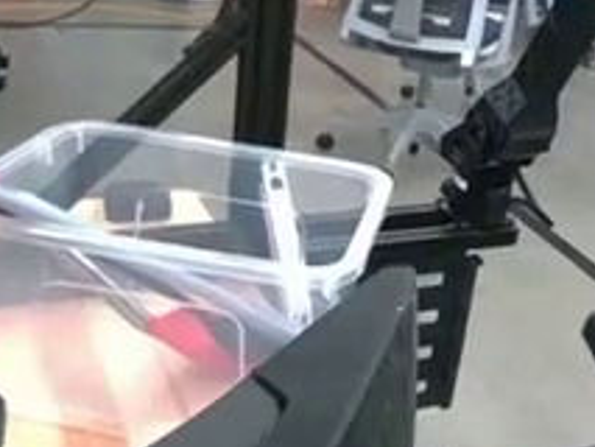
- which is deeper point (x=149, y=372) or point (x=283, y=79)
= point (x=283, y=79)
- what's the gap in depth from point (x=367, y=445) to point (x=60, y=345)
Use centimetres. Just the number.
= 53.5
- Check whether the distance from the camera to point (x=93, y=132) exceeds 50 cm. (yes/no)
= yes
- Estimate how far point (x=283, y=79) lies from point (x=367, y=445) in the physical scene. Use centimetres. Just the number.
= 69.1
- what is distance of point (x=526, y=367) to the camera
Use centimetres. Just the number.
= 228.2
